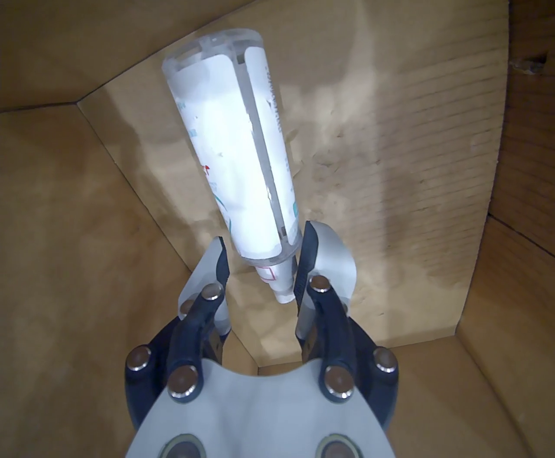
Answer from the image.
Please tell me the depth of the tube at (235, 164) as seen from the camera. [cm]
7.7

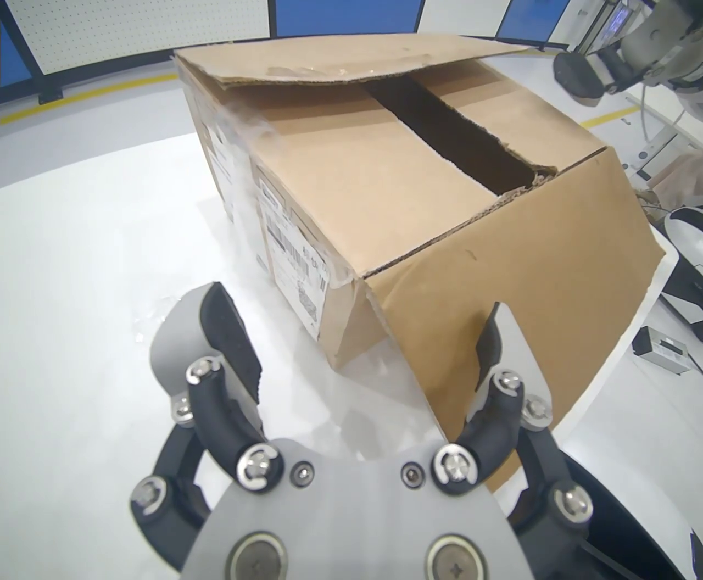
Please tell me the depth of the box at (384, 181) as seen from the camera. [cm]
14.2

